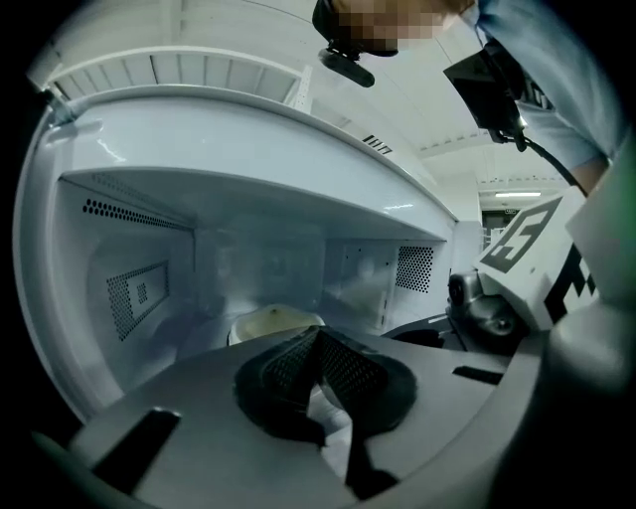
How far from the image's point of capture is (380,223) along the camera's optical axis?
0.105 m

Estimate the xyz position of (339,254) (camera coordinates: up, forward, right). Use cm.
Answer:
(0.0, 31.2, 4.5)

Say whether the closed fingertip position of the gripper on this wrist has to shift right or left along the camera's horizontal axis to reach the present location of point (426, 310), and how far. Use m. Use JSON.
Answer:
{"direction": "right", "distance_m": 0.127}

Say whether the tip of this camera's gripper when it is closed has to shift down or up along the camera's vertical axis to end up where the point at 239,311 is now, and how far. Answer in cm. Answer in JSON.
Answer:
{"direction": "down", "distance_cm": 6.9}

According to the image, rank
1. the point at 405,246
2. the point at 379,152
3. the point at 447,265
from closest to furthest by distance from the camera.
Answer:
the point at 379,152, the point at 447,265, the point at 405,246

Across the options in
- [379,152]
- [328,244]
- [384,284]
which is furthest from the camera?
[328,244]

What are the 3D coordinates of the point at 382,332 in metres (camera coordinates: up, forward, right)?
(-0.122, 0.210, 0.101)

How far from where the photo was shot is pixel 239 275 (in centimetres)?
28.7

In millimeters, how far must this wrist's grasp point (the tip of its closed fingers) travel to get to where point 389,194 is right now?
100

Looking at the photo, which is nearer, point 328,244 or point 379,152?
point 379,152

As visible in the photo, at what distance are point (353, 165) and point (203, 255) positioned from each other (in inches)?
11.55

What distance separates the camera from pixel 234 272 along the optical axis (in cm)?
28.0

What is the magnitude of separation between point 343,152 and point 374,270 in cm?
20.2

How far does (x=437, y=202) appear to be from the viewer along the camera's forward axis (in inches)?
4.39

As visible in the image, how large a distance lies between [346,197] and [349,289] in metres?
0.240

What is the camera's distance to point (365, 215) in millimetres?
85

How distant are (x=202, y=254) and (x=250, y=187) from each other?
252 millimetres

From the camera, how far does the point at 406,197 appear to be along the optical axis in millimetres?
89

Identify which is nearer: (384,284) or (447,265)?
(447,265)

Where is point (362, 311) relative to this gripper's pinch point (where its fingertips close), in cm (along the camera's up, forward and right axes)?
(-4.6, 13.9, 7.0)

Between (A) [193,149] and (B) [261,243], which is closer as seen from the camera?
(A) [193,149]

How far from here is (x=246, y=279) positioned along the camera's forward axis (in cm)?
29.5

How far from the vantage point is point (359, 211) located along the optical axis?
0.078 m

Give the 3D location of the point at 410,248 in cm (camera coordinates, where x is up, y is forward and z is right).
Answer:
(0.9, 17.9, 12.2)

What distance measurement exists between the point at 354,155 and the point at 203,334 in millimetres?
298

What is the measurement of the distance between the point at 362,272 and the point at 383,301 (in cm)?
6.2

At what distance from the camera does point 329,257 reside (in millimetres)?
345
